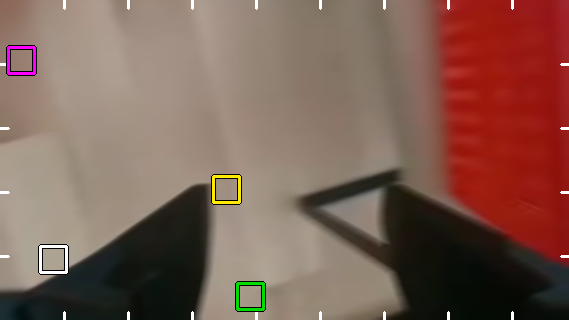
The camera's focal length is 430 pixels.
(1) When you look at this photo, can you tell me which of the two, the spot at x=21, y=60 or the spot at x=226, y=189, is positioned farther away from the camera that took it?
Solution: the spot at x=226, y=189
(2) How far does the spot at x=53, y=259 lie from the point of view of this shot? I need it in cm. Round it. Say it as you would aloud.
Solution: twenty-six centimetres
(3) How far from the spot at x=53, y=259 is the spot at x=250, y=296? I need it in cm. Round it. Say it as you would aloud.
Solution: thirteen centimetres
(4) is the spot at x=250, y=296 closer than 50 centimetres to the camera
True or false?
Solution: true
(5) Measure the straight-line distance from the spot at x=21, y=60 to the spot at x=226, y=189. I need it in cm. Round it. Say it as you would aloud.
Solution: fifteen centimetres
